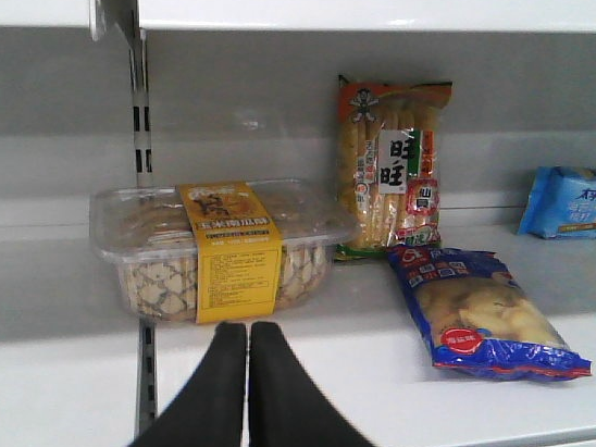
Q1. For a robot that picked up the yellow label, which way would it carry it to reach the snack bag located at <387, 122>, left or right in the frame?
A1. right

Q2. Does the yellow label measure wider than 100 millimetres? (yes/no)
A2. No

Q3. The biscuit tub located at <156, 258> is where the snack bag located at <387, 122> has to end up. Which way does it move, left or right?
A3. left

